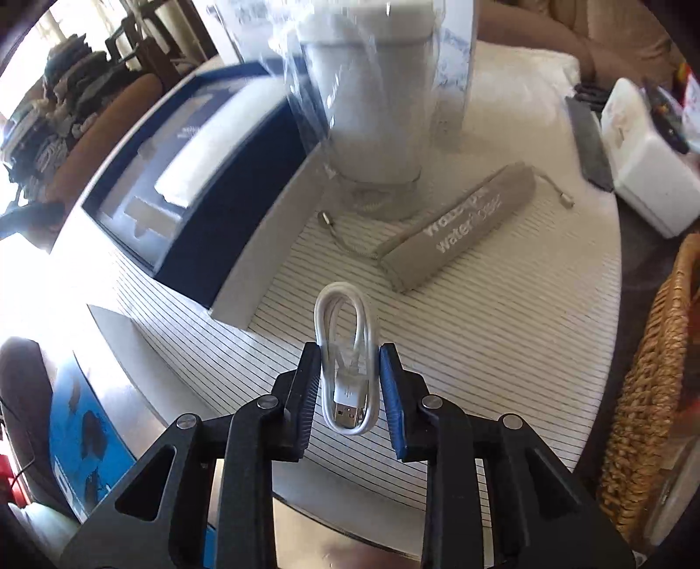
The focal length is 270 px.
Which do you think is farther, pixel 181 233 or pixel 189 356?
pixel 189 356

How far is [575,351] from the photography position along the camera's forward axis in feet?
0.439

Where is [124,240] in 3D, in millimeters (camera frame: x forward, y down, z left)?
(137, -29, 154)

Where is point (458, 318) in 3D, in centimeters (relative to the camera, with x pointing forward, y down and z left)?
(15.9, 2.3, -7.0)

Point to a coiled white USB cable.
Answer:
(348, 355)

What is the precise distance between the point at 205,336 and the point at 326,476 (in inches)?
5.22

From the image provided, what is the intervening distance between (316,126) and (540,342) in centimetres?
19.7

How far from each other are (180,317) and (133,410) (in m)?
0.102

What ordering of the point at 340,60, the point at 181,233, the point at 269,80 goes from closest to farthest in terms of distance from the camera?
the point at 340,60 → the point at 181,233 → the point at 269,80

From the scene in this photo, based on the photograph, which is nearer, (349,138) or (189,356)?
(349,138)

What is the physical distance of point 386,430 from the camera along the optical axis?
143 mm

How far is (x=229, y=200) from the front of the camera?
0.418 ft

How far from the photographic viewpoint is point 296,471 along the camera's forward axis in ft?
0.413

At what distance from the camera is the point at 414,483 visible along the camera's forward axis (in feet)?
0.416

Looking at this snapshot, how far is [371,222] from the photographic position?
19.4cm

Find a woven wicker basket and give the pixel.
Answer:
(648, 393)

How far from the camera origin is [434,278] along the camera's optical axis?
0.171 meters

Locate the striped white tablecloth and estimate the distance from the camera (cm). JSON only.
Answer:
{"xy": [503, 332], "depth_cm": 15.0}

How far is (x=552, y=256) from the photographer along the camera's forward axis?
0.160 m

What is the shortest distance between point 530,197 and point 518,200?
0.79 inches
